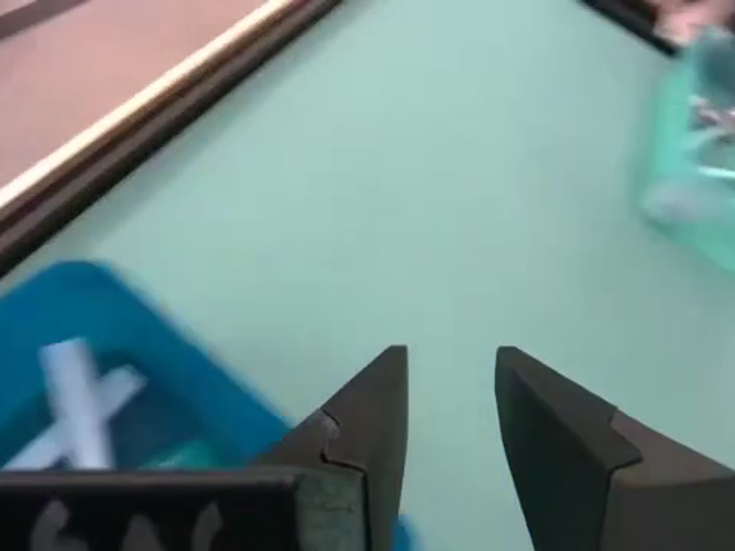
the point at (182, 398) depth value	24.9 cm
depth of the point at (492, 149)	39.2 cm
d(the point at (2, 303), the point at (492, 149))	32.7 cm
